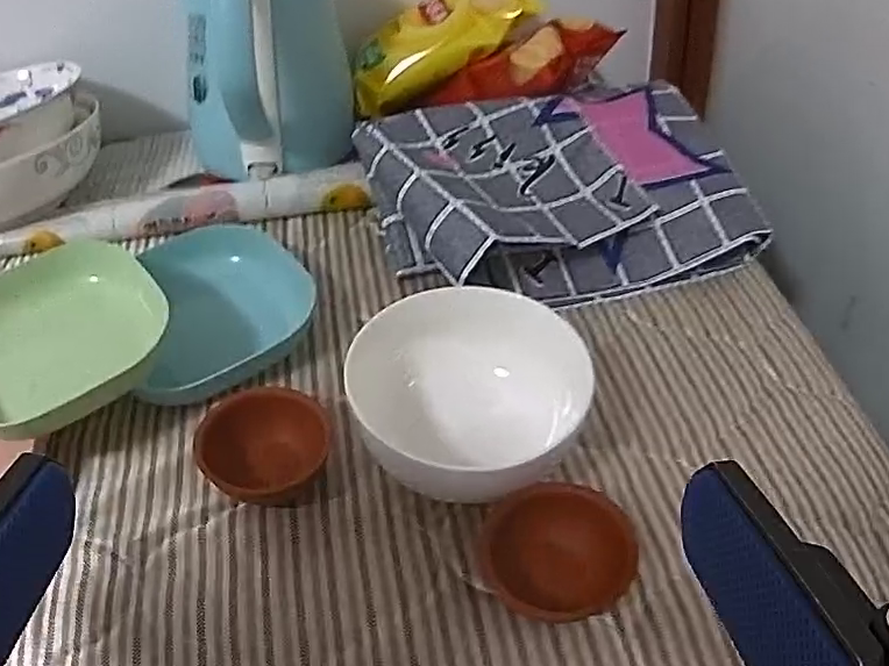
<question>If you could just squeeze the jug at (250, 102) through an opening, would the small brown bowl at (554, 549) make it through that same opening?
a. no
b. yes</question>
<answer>b</answer>
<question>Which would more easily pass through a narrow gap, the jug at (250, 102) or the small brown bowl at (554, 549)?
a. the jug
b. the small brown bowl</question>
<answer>b</answer>
